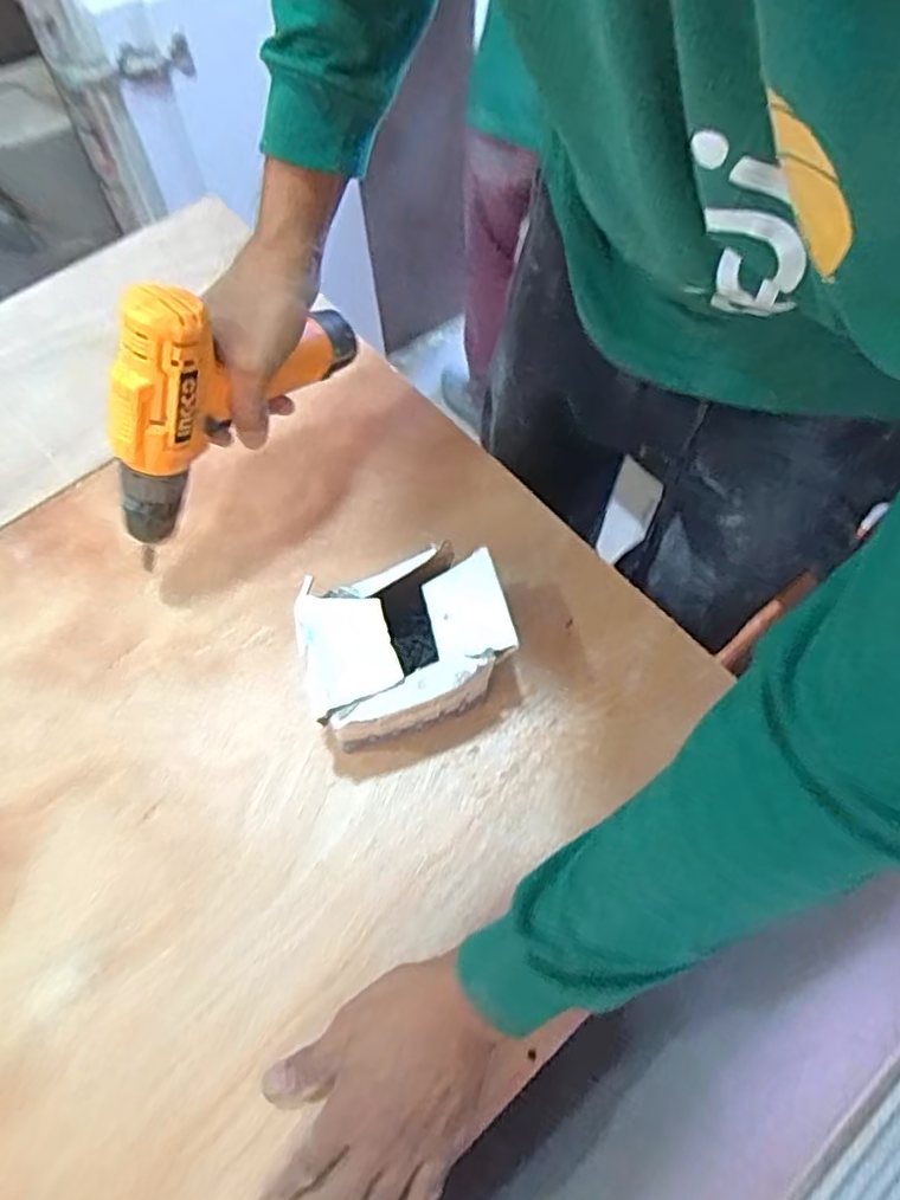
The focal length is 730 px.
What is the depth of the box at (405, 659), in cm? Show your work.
Opposite edges: (302, 668), (512, 617)
True size ≈ 16.3 cm
Apparent size = √((512 − 302)² + (668 − 617)²) = 216 px
Distance = focal length × true size / apparent size = 730 × 16.3 / 216 = 55.1 cm
